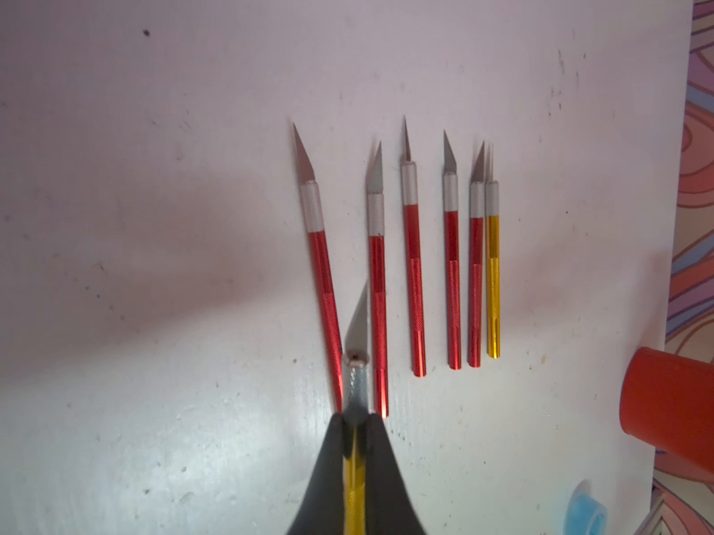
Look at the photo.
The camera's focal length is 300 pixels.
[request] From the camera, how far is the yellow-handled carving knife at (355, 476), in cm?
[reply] 9.3
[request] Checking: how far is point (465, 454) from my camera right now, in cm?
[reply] 21.6
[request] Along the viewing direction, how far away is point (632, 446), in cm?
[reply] 39.6
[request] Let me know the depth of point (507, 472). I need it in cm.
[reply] 24.7
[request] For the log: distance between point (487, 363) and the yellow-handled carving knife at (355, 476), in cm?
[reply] 15.7
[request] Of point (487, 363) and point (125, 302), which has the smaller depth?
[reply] point (125, 302)
